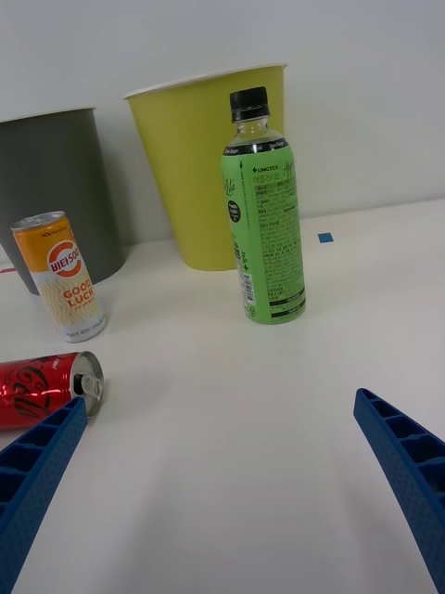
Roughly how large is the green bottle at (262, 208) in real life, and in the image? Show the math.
True size ≈ 20.4 cm
Opposite edges: (246, 90), (279, 322)
Size in the image = √((279 - 246)² + (322 - 90)²) = 234 px
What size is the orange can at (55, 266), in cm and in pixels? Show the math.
True size ≈ 14.0 cm
Opposite edges: (36, 216), (84, 340)
Size in the image = √((84 - 36)² + (340 - 216)²) = 133 px
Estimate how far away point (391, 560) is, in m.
0.171
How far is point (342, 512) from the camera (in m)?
0.193
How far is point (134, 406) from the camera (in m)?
0.295
